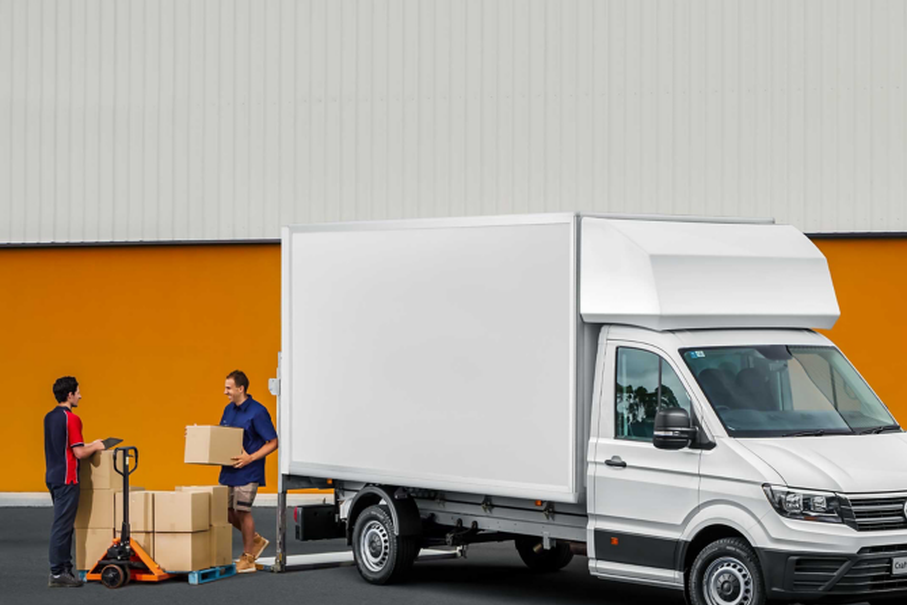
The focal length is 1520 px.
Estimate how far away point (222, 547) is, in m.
14.812
